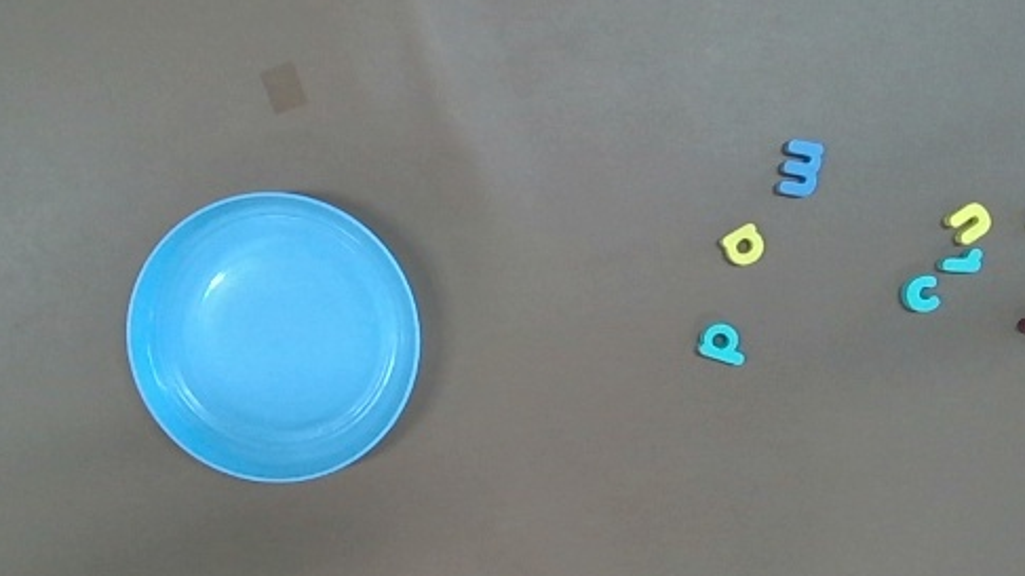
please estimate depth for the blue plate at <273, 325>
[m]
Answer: approx. 0.568 metres
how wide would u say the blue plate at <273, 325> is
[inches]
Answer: approx. 7.8 inches
